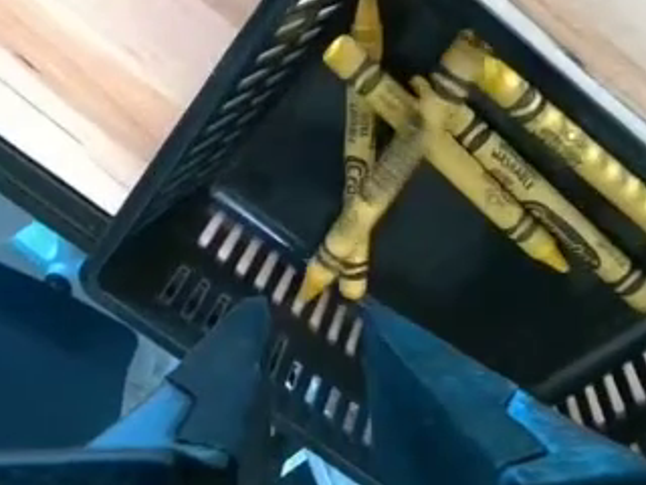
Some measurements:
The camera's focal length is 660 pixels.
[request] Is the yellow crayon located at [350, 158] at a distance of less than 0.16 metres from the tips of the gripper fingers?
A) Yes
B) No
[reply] A
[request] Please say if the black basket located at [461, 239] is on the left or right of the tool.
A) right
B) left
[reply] A
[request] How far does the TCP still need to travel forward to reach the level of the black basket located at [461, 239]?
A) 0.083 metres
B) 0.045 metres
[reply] A
